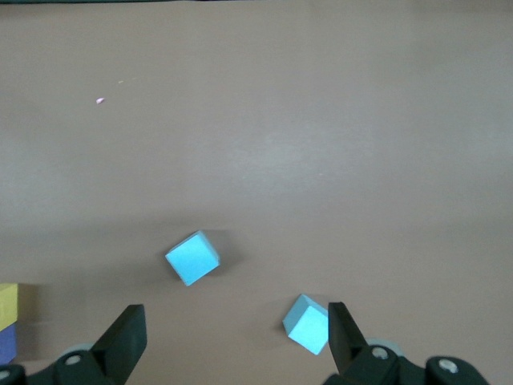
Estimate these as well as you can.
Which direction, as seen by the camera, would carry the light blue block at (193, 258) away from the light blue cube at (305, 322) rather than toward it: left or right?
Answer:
left
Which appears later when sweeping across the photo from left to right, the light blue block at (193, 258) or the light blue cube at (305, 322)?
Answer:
the light blue cube
